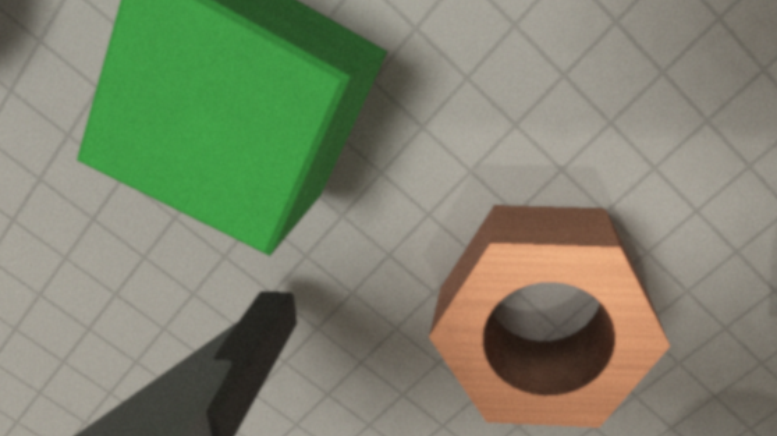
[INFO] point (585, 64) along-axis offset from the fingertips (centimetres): 0.7
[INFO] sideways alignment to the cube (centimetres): 4.8 to the left
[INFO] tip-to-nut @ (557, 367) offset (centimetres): 0.5 to the right; 1.0 down; 0.4 back
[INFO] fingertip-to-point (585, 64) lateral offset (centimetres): 0.7 to the right
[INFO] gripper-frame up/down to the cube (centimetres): 4.8 up
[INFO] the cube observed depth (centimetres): 9.3
